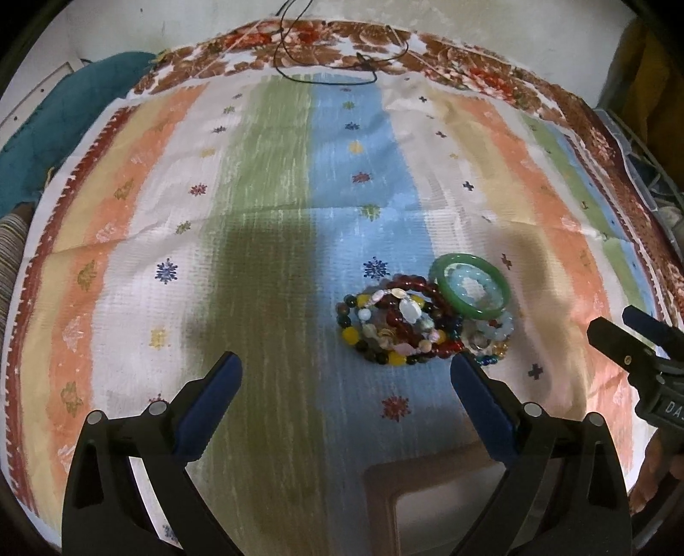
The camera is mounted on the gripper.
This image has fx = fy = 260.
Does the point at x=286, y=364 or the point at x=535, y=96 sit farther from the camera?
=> The point at x=535, y=96.
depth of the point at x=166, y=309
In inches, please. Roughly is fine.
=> Approximately 7 inches.
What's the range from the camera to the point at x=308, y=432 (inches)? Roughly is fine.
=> Approximately 6 inches.
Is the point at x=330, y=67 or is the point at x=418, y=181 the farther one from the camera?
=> The point at x=330, y=67.
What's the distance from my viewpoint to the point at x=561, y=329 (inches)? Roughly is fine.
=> Approximately 8 inches.
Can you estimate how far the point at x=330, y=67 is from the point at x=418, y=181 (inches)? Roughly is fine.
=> Approximately 16 inches.
